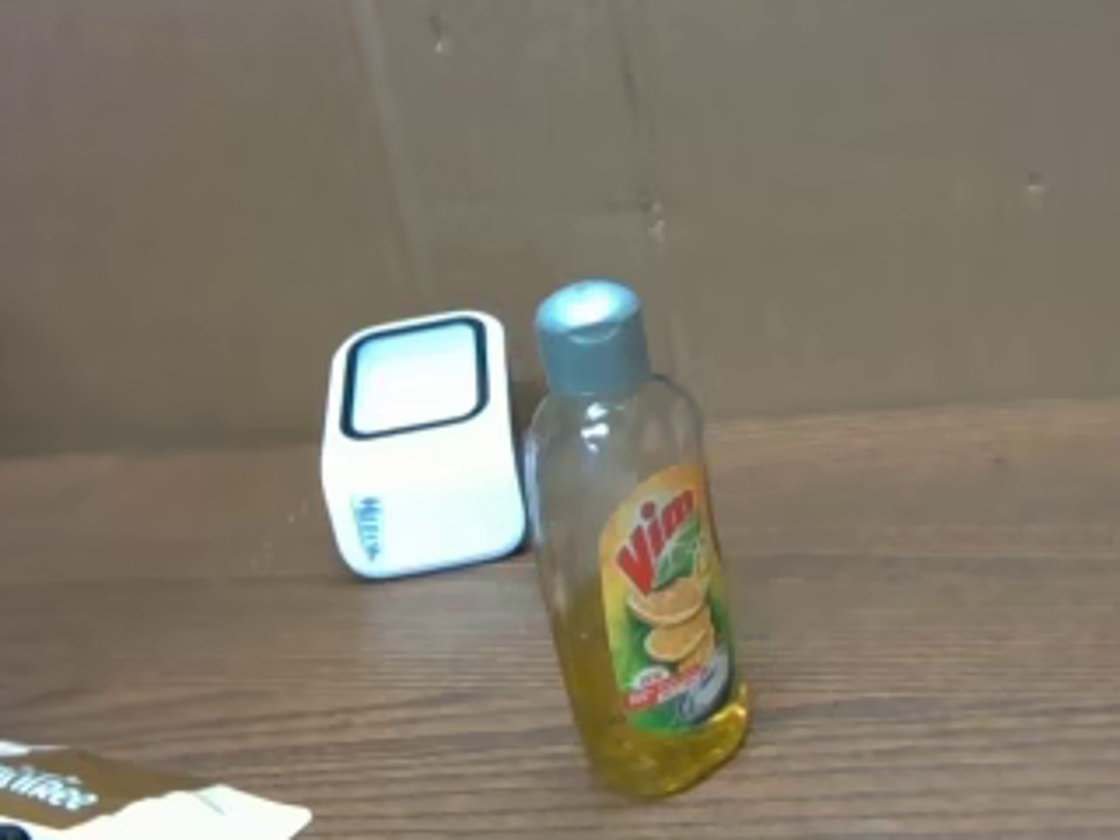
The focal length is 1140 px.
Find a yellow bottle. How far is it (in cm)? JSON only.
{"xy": [614, 442], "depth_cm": 33.0}
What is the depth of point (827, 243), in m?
0.59
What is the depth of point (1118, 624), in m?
0.41
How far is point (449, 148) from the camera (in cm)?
61.3
